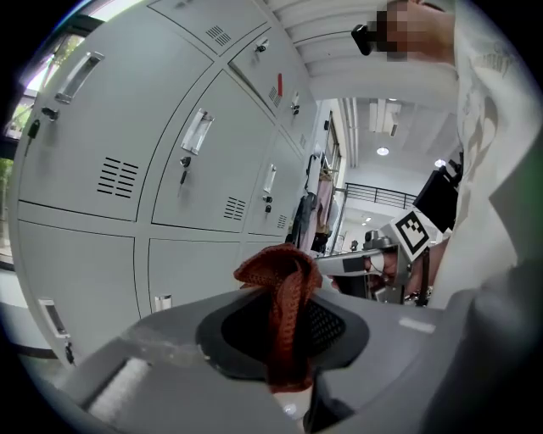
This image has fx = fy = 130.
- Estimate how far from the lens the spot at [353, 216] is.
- Roughly 205.8 inches.
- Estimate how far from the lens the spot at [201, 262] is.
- Roughly 12.5 inches.
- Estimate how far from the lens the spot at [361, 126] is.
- Roughly 137.4 inches.
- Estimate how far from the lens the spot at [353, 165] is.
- Roughly 205.2 inches.
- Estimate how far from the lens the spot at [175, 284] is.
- Roughly 10.2 inches.
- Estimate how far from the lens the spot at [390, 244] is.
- Roughly 6.0 inches.
